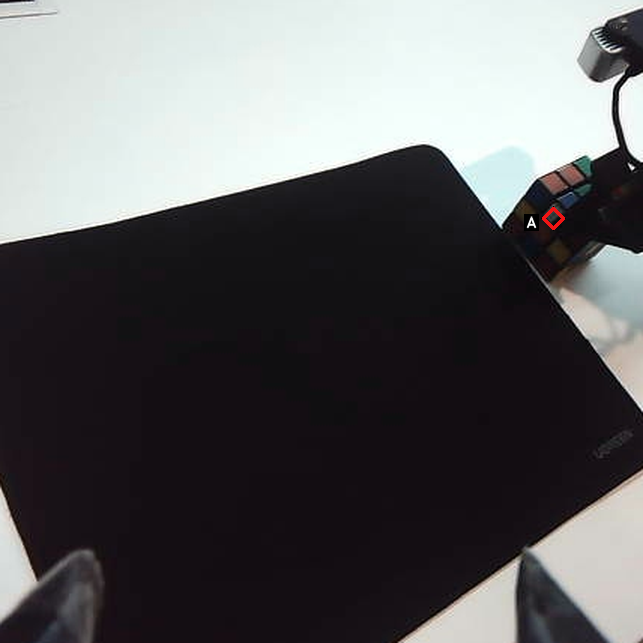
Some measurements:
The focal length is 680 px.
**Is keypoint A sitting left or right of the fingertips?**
I'd say right.

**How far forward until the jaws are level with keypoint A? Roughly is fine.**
That'd be 38 centimeters.

